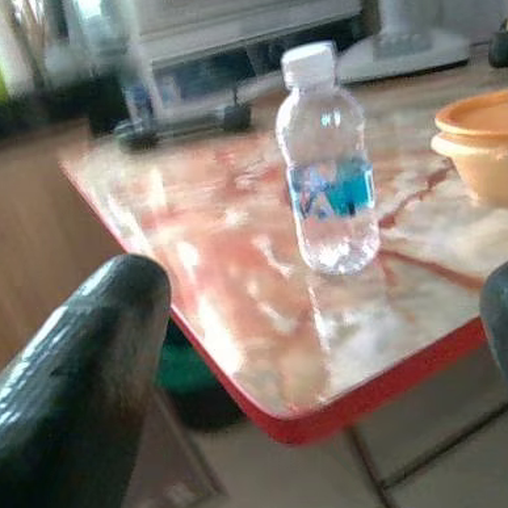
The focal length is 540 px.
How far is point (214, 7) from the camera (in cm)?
89.0
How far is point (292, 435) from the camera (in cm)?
24.4
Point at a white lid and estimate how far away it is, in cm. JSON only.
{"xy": [307, 64], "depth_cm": 30.6}
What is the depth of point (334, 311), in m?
0.31
